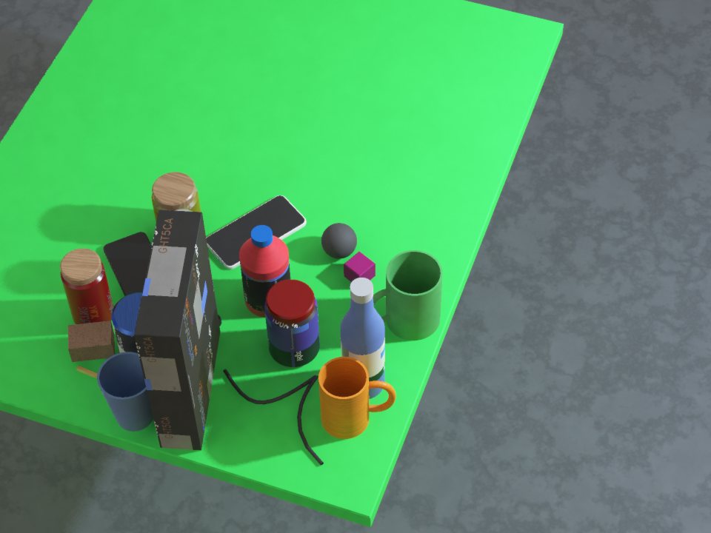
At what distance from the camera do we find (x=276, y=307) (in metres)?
2.107

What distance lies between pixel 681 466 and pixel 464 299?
54.3 cm

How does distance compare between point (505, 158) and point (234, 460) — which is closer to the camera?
point (234, 460)

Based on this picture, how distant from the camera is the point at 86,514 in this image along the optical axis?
280.9 centimetres

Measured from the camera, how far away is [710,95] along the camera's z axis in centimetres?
340.1

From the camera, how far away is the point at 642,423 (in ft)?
9.536

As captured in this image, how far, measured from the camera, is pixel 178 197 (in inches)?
88.82

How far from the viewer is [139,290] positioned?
2.270 meters

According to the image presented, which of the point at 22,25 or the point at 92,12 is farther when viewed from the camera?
the point at 22,25

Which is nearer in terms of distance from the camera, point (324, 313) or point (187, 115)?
point (324, 313)

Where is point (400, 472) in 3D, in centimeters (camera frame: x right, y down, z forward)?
(8.3, 38.3, 285.1)

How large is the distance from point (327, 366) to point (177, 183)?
0.393 meters

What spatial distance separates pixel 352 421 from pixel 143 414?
288 millimetres

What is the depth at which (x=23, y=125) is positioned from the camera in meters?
2.479

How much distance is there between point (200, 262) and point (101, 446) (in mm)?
981

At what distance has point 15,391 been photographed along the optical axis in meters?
2.179

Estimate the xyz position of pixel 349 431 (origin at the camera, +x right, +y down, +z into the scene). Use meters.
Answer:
(-0.009, 0.227, 2.110)
